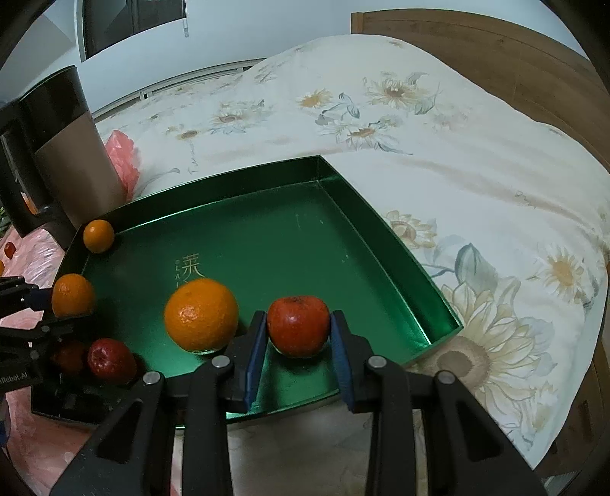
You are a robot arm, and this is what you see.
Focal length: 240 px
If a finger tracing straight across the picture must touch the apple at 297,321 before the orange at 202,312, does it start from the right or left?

right

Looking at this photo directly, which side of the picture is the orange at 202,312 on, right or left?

left

